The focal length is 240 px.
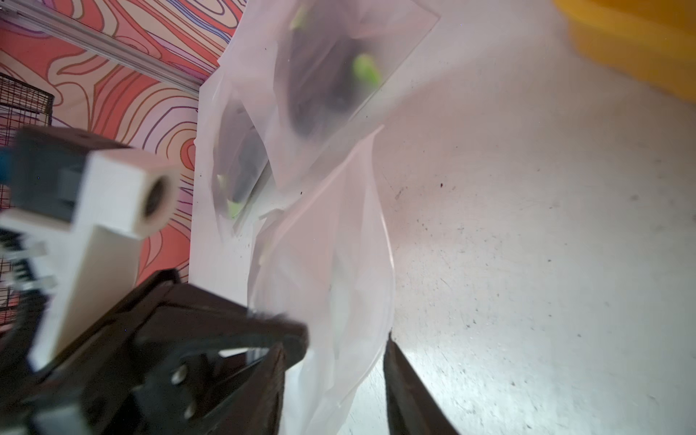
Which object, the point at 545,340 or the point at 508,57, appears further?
the point at 508,57

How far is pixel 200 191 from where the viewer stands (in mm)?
629

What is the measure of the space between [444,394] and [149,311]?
23.6cm

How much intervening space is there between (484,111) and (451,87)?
0.04m

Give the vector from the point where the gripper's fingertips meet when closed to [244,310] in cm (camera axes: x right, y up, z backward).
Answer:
(-5.4, 0.0, -4.7)

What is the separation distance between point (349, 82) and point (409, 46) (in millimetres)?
70

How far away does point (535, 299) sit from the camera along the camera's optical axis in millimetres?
179

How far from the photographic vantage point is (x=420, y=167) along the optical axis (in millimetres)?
241

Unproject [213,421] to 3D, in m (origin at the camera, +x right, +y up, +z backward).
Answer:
(-0.065, -0.102, -0.130)

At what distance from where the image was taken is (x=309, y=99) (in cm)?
29.4

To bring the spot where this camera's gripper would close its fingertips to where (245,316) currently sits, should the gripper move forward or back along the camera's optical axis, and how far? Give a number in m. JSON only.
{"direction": "forward", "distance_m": 0.041}

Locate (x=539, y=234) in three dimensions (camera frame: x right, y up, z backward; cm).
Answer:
(15.0, -1.2, -17.9)

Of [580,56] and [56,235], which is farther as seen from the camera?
[580,56]

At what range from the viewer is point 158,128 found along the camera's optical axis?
25.65 inches

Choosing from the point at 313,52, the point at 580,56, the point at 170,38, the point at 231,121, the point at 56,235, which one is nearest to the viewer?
the point at 56,235

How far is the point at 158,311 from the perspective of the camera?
0.404 ft

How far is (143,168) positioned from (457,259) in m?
0.23

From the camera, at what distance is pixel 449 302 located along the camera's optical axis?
0.22 metres

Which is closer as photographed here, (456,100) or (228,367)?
(228,367)

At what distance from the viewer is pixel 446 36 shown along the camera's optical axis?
0.761 feet

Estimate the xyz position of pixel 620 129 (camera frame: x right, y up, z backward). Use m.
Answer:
(0.183, 0.052, -0.156)

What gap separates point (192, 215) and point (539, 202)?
714mm

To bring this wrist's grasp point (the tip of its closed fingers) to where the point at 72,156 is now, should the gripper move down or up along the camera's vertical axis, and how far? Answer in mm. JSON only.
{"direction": "up", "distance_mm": 73}

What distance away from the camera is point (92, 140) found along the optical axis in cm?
10.3

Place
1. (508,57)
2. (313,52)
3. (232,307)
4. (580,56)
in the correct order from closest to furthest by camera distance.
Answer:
(232,307)
(580,56)
(508,57)
(313,52)

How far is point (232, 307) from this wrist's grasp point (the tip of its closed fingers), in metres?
0.08

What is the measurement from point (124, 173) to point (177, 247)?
67.5 centimetres
